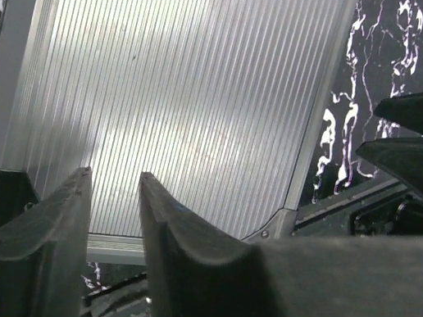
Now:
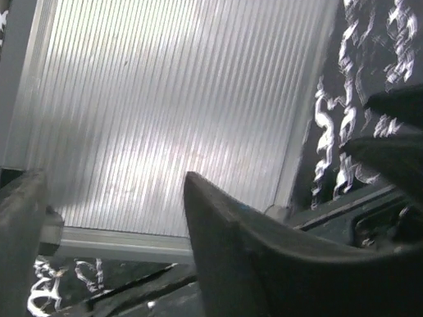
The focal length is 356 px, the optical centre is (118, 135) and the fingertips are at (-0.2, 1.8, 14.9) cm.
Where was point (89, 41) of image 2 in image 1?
[95, 33]
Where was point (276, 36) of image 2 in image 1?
[293, 29]
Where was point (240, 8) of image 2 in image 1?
out of view
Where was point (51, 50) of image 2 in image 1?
[53, 42]
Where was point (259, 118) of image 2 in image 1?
[272, 116]
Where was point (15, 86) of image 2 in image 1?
[14, 81]
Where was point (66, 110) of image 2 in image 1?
[69, 108]
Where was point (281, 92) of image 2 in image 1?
[296, 89]
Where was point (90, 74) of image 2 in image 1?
[96, 69]
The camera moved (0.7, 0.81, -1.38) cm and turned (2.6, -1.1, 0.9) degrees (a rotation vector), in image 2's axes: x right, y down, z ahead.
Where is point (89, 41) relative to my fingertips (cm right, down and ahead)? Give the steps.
In image 1: (95, 33)
Lens distortion: small
With the camera's turn undone = (95, 33) rotated by (-2.6, 1.1, -0.9) degrees = (101, 51)
Disparity in x = 101 - 89 = 12 px
Pixels from centre = 101 - 118 = -17 px
Depth = (focal length × move right - pixels from centre × move ahead) / disparity = (356 × 0.7 - (-17) × (-1.38)) / 12 = (249.2 - 23.46) / 12 = 225.74 / 12 = 18.8 cm
Right of the camera = (x - centre x) × depth / focal length = (89 - 118) × 18.8 / 356 = -1.5 cm
Down from the camera = (y - centre y) × depth / focal length = (41 - 135) × 18.8 / 356 = -5.0 cm
Offset = (right, down, depth) - fingertips = (-1.5, -5.0, 18.8) - (-0.2, 1.8, 14.9) = (-1.3, -6.8, 3.9) cm
Would the fingertips close on that exact spot? no
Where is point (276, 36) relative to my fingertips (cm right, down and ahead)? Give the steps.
In image 1: (293, 29)
Lens distortion: small
With the camera's turn undone = (293, 29) rotated by (-2.6, 1.1, -0.9) degrees = (298, 43)
Disparity in x = 298 - 276 = 22 px
Pixels from centre = 298 - 118 = 180 px
Depth = (focal length × move right - pixels from centre × move ahead) / disparity = (356 × 0.7 - 180 × (-1.38)) / 22 = (249.2 - (-248.4)) / 22 = 497.6 / 22 = 22.6 cm
Right of the camera = (x - centre x) × depth / focal length = (276 - 118) × 22.6 / 356 = 10.0 cm
Down from the camera = (y - centre y) × depth / focal length = (36 - 135) × 22.6 / 356 = -6.3 cm
Offset = (right, down, depth) - fingertips = (10.0, -6.3, 22.6) - (-0.2, 1.8, 14.9) = (10.2, -8.1, 7.7) cm
Would the fingertips close on that exact spot? no
